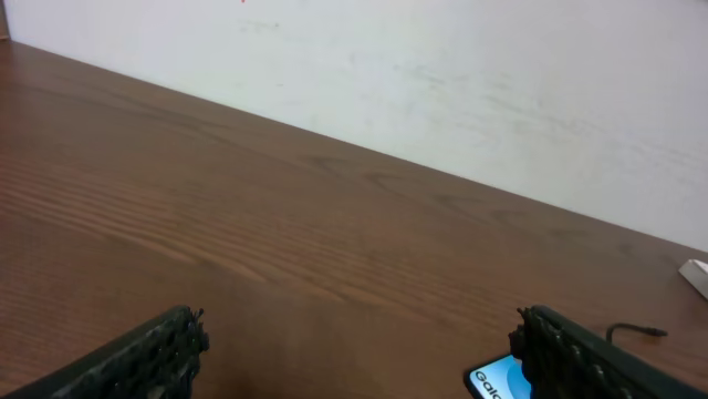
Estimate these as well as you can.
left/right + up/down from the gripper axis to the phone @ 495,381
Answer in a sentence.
The gripper should go 11.2 cm to the right and 18.6 cm down.
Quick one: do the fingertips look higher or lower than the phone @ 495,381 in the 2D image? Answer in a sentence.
The fingertips are higher in the 2D image.
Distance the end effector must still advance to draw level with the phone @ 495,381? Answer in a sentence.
The approach depth from the fingertips to the phone @ 495,381 is about 12.4 cm.
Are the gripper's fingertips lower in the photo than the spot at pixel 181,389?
No.
